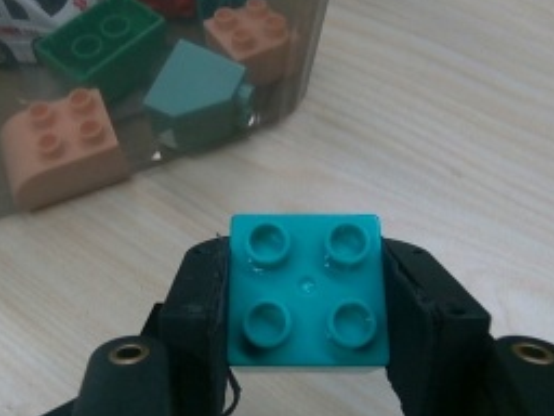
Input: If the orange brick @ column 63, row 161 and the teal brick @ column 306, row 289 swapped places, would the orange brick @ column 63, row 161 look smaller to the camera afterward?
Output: No.
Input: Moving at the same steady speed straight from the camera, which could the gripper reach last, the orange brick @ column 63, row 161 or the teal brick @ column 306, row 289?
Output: The orange brick.
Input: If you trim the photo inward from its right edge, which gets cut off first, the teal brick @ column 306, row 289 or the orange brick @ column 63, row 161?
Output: The teal brick.
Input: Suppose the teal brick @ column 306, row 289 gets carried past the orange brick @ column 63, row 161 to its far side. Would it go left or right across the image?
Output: Left.
